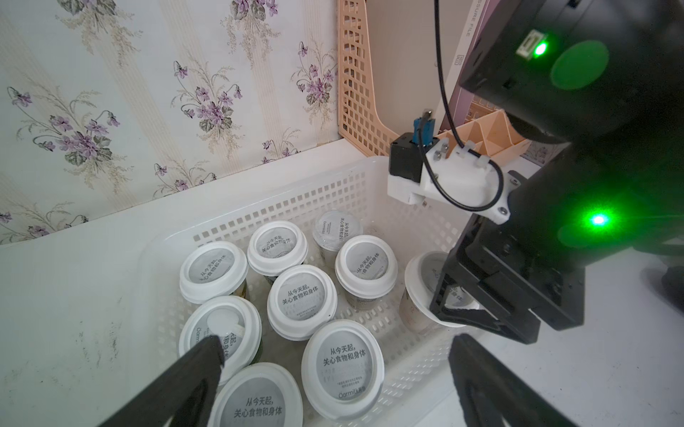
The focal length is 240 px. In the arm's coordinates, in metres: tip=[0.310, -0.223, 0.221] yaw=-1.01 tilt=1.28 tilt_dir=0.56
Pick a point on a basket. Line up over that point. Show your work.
Basket: pixel (281, 207)
Where the gripper would land: (338, 408)
Offset right in the picture ≈ -0.077 m
Offset up in the picture ≈ 0.206 m
Picture right, in the arm's axes = (cos(yaw), sin(yaw)) = (cos(-1.01), sin(-1.01)) = (0.532, -0.847)
Picture up, in the arm's axes = (-sin(yaw), cos(yaw)) = (0.847, 0.532)
Move = offset right * picture right + offset up * picture up = -0.077 * (0.532, -0.847) + 0.206 * (0.847, 0.532) = (0.134, 0.175) m
Target = tip + move = (0.310, -0.223) + (0.134, 0.175) = (0.444, -0.048) m
Distance to move = sqrt(0.134^2 + 0.175^2) = 0.220 m
Lined up before moving (within 0.02 m)? 0.220 >= 0.02, so no
